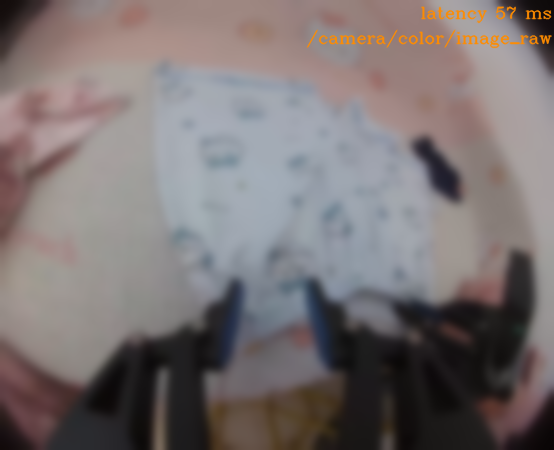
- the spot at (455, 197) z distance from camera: 40cm
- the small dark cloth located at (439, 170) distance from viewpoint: 39cm
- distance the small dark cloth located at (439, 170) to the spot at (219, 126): 51cm
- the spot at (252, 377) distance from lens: 13cm
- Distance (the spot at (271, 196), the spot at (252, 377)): 15cm
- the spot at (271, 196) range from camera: 18cm
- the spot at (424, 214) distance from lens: 30cm
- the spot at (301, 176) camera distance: 21cm
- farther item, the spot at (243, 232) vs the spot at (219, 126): The spot at (219, 126)
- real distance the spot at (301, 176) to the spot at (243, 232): 9cm
